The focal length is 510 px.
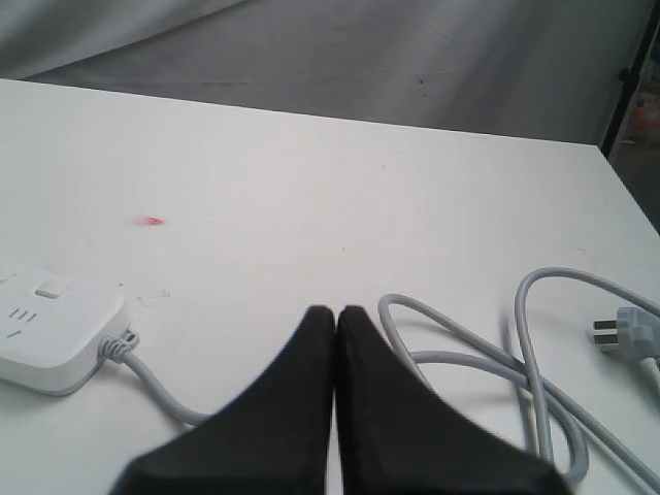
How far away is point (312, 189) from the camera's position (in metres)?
0.523

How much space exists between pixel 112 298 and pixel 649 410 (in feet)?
1.154

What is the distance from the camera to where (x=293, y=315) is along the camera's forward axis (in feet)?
1.220

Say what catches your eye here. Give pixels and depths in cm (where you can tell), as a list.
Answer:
- looped cable [463, 356]
- plug [623, 332]: 35.6 cm

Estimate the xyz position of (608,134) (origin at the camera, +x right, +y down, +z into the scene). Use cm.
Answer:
(66.2, -21.5, 121.5)

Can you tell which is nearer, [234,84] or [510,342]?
[510,342]

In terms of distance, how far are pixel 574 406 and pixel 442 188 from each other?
0.273 metres

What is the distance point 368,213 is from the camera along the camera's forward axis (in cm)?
49.0

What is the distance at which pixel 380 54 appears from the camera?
1.175 metres

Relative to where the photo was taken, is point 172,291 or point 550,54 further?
point 550,54

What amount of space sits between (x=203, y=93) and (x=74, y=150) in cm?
72.8

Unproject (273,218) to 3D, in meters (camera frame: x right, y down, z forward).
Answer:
(-0.052, -0.007, 0.474)

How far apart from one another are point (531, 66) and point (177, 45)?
81.5cm

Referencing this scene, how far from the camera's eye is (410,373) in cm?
8.6

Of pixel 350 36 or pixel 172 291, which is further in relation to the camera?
pixel 350 36

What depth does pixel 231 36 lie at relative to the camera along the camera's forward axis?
1.166 m

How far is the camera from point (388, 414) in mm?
71

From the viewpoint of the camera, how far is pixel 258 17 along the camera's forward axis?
3.743 feet
